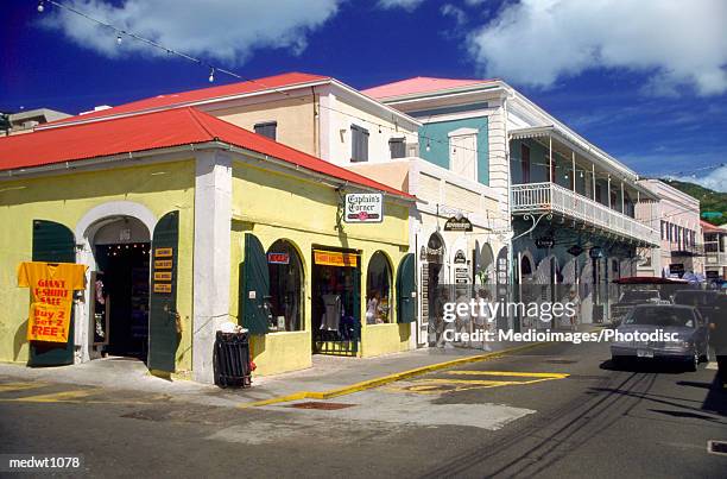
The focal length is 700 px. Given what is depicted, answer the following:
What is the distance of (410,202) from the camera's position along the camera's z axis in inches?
786

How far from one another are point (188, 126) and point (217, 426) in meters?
7.71

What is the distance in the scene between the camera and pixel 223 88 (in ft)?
89.2

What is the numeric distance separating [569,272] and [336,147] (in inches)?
635

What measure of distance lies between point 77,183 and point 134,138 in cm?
152

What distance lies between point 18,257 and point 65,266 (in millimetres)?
1819

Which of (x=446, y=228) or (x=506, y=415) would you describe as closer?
(x=506, y=415)

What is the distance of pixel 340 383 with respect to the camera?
43.6ft

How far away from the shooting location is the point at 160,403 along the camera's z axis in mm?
10922

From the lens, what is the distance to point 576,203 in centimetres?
2997

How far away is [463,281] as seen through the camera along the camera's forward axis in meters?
23.3

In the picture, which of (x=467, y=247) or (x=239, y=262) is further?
(x=467, y=247)

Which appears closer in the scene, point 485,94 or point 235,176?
point 235,176

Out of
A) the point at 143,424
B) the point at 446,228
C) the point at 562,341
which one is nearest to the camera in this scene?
the point at 143,424

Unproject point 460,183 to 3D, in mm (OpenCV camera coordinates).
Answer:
(3214, -1853, 23219)

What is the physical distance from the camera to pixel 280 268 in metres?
15.5

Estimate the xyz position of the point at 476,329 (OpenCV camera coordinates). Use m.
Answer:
(3.40, 2.70, 20.94)

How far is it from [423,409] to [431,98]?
19659mm

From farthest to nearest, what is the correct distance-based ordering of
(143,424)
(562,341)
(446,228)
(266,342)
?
(562,341), (446,228), (266,342), (143,424)

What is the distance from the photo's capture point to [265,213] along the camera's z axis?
1416 cm

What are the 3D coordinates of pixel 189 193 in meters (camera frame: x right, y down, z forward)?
(-3.24, -0.86, 13.03)

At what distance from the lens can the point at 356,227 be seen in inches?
695

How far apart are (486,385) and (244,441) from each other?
6.17 m
